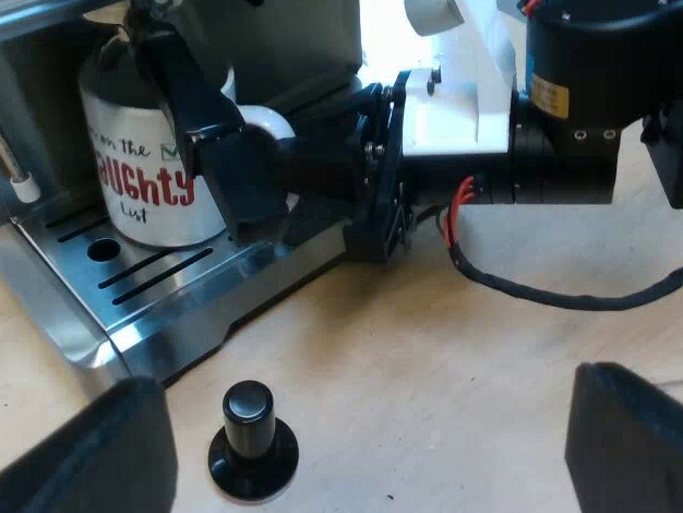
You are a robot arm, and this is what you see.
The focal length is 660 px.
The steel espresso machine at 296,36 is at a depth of 48.3 cm.
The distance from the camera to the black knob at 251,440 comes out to 32.9 cm.
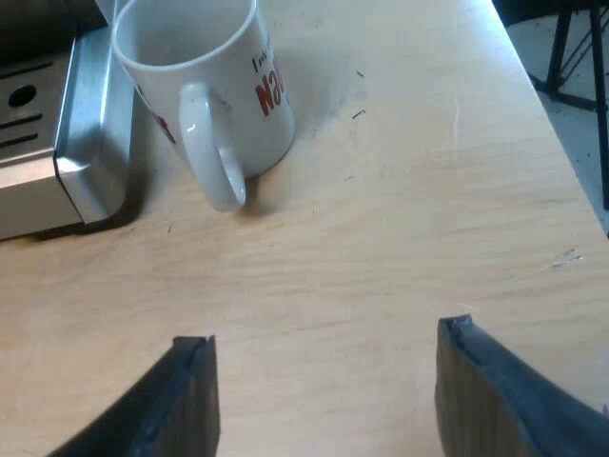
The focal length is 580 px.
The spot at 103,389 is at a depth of 30.9 cm.
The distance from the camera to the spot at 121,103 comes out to 37.7 cm.
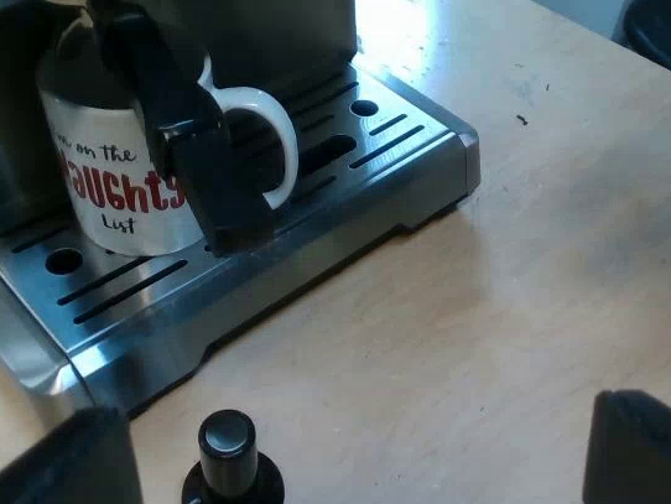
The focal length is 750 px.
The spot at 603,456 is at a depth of 11.2 cm.
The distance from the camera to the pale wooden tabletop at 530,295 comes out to 47.1 cm.
